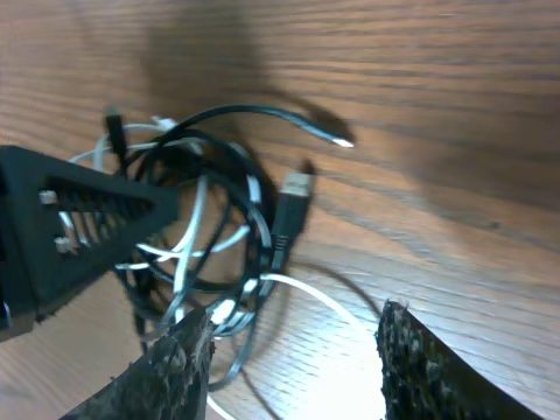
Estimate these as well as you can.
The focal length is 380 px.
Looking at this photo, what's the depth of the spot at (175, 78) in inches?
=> 10.0 in
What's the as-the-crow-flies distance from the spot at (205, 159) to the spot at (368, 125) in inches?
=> 3.9 in
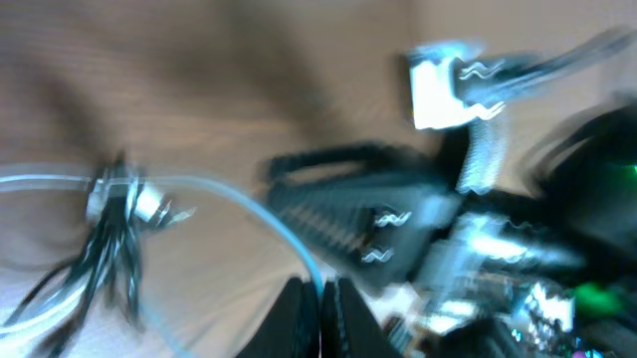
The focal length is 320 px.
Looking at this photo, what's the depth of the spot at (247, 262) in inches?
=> 14.5 in
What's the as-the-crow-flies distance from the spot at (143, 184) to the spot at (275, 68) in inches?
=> 8.6 in
